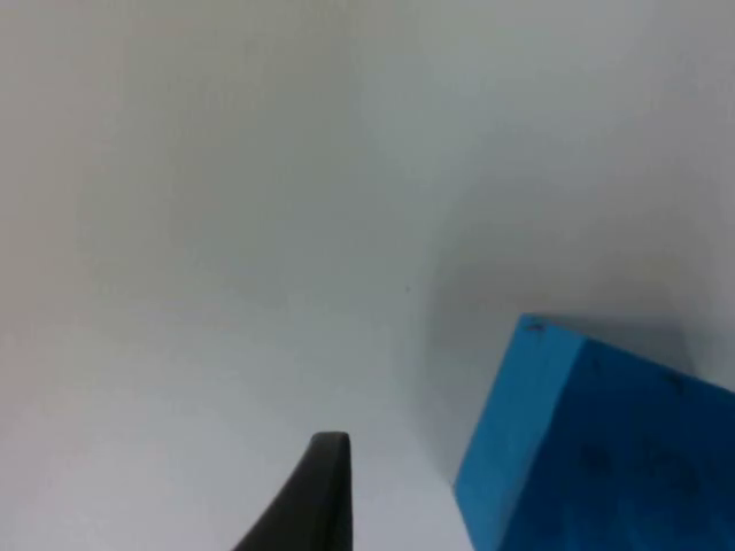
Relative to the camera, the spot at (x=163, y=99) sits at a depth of 17.3 centimeters.
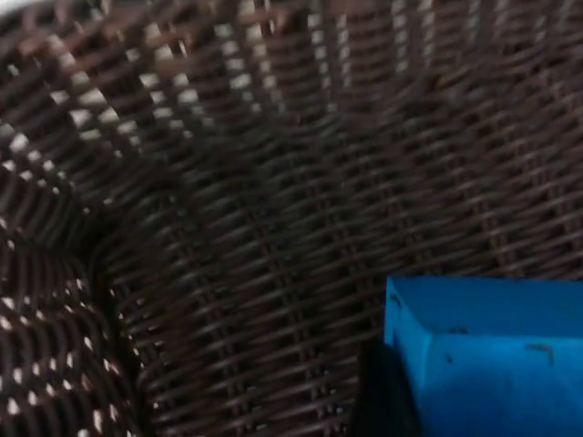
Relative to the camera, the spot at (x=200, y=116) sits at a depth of 16.3 centimeters.
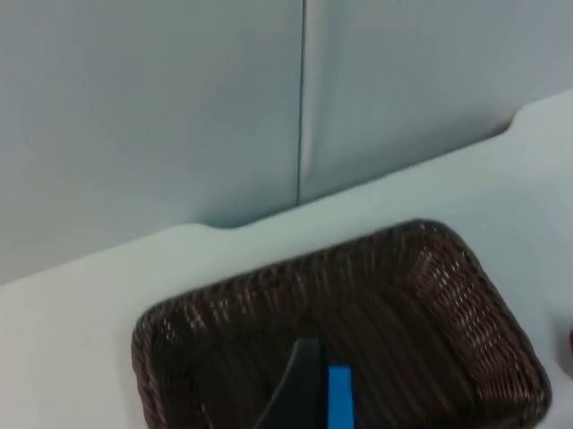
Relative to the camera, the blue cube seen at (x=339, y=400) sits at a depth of 40.7 centimeters.
